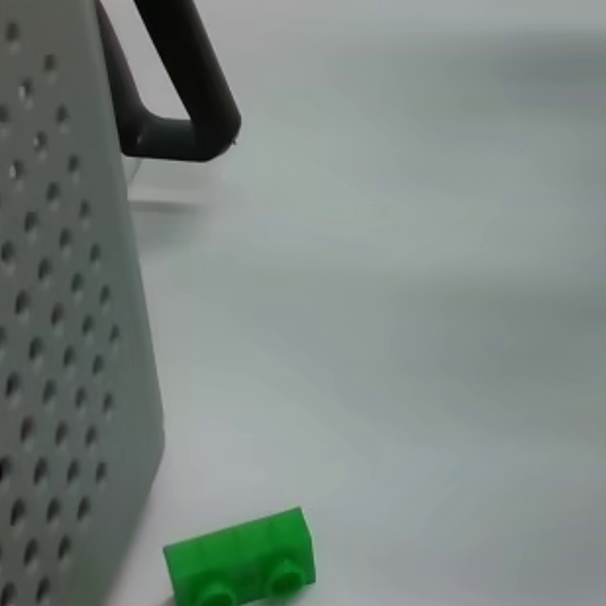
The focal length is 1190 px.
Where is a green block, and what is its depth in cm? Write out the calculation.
Pixel: (228, 569)
Edge pixels: (173, 588), (310, 549)
Apparent size = √((310 - 173)² + (588 - 549)²) = 142 px
True size ≈ 3.1 cm
Distance from the camera = focal length × true size / apparent size = 1190 × 3.1 / 142 = 26.0 cm
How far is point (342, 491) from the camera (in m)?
0.293
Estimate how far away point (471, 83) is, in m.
0.464
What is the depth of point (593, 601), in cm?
26.1
